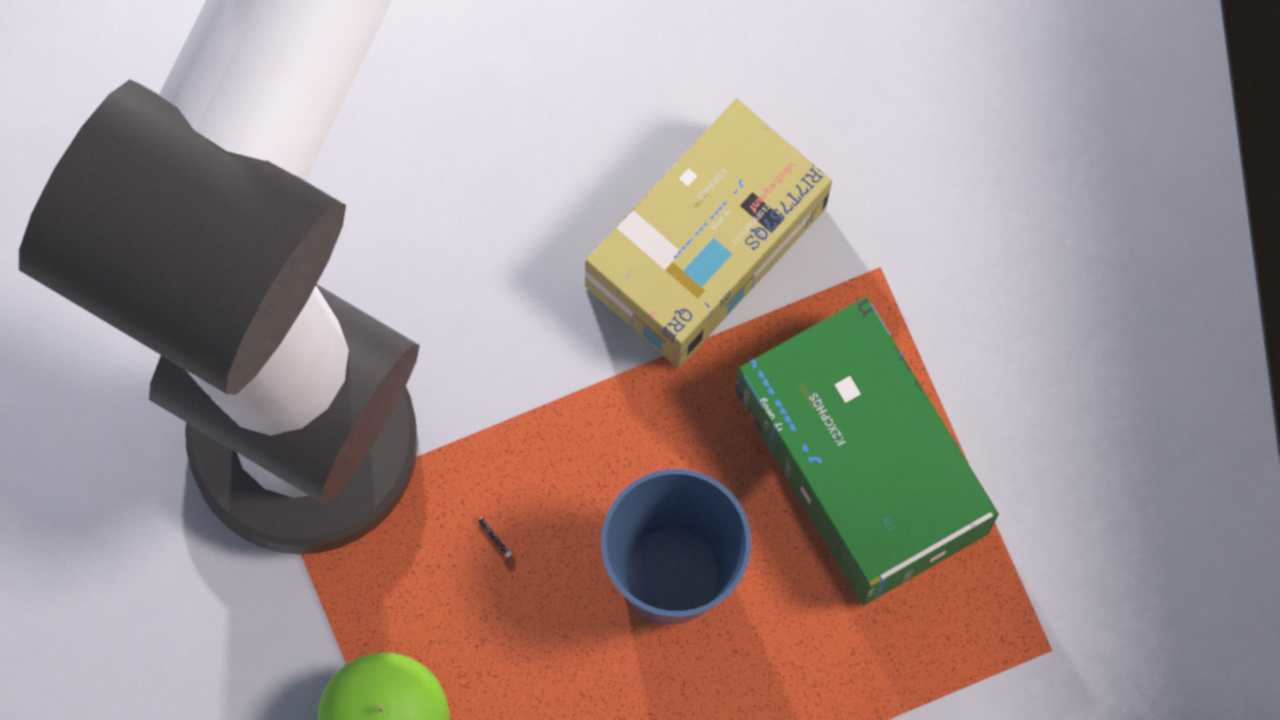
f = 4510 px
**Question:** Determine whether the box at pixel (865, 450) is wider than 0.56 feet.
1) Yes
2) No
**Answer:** 2) No

